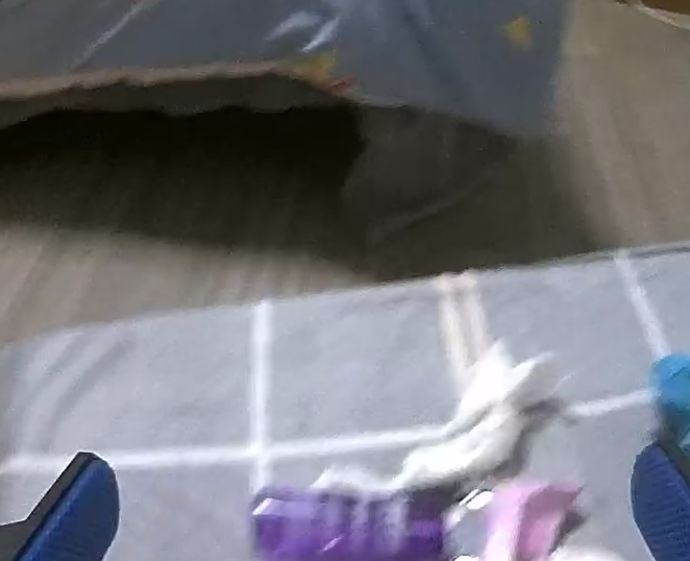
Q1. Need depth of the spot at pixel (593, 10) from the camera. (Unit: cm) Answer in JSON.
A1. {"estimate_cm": 132.9}

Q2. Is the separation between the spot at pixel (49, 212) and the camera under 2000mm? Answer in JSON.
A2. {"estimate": true}

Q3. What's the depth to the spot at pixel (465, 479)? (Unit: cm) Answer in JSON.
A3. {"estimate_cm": 30.7}

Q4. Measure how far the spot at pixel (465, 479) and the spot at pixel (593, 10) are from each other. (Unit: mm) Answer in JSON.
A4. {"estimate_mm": 1359}

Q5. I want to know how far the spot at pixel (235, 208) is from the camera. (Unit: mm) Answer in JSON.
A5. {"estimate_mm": 828}

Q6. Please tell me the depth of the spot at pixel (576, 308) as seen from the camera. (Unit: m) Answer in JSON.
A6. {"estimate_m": 0.393}

